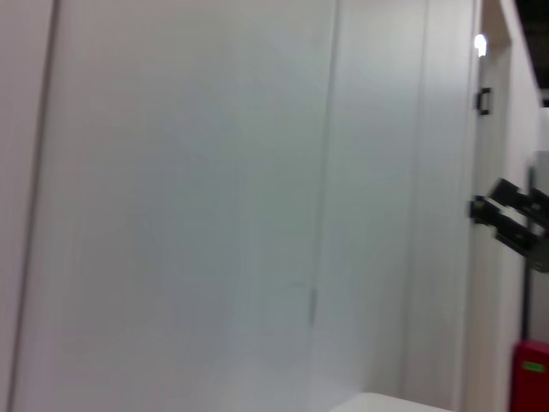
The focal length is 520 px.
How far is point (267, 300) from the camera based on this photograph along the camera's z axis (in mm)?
588

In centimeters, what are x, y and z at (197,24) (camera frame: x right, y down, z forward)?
(-6.4, -16.5, 47.2)

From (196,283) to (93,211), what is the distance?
136 millimetres

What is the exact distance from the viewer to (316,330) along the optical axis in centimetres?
68.5

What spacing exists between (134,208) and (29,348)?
127 mm

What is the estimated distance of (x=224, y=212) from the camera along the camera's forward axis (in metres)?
0.516

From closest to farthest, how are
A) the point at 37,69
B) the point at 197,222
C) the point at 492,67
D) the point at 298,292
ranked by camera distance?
1. the point at 37,69
2. the point at 197,222
3. the point at 298,292
4. the point at 492,67

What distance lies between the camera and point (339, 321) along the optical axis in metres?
0.741

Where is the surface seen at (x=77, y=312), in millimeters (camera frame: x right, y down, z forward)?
(-139, 76, 383)

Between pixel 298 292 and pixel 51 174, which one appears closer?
pixel 51 174

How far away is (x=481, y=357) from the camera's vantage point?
56.37 inches

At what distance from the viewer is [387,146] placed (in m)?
0.856

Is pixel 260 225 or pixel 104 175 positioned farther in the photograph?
pixel 260 225

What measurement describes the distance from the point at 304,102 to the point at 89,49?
1.010 ft

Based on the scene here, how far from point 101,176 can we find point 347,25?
0.459 m

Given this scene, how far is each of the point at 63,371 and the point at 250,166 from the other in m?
0.268

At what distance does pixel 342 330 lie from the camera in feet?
2.460

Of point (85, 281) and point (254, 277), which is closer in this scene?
point (85, 281)

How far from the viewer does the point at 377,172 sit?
82.7 cm

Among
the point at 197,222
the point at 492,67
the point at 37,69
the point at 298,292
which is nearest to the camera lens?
the point at 37,69

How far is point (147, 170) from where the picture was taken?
16.99 inches

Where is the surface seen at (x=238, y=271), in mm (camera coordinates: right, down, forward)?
(-32, 66, 540)

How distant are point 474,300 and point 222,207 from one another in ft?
3.703
